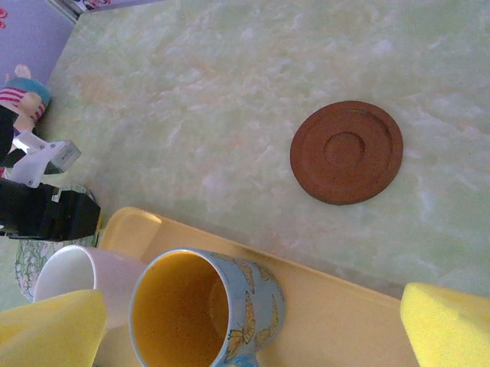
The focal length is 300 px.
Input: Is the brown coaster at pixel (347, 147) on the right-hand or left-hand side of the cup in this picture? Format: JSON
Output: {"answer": "right"}
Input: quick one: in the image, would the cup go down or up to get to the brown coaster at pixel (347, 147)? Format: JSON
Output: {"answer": "up"}
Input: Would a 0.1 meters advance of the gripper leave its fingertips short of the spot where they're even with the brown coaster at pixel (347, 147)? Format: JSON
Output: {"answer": true}
